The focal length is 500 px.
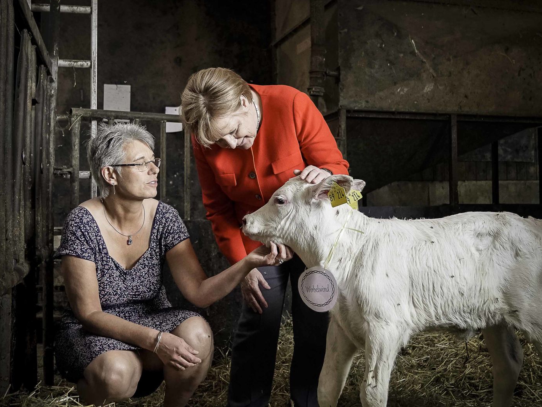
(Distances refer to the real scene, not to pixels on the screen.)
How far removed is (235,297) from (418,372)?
1.58 meters

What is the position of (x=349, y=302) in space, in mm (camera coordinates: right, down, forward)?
(342, 432, 2193)

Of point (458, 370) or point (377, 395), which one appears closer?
point (377, 395)

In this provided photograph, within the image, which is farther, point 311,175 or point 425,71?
point 425,71

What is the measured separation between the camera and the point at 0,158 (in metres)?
1.68

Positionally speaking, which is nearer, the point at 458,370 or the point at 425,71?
the point at 458,370

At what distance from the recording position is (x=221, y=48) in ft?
25.7

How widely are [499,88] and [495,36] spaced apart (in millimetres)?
552

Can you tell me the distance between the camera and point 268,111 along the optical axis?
97.8 inches

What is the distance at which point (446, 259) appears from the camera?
2269 mm

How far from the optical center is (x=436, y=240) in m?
2.30

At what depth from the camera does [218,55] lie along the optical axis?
7.81m

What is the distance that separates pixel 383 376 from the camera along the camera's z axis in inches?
81.5

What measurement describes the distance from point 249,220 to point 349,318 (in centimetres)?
61

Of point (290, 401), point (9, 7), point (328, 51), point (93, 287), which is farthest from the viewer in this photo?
point (328, 51)

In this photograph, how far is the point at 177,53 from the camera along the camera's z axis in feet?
25.3

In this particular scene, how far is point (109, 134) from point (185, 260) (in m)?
0.77

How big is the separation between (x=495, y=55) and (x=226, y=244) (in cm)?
407

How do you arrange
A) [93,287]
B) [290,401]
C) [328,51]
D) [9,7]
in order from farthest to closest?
[328,51] → [290,401] → [93,287] → [9,7]

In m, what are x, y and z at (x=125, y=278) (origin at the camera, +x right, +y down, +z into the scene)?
(-0.75, 0.39, 2.61)

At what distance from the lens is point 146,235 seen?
270 centimetres

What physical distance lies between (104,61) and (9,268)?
20.1 ft

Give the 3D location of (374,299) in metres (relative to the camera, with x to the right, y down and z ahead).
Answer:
(0.44, 0.41, 2.12)
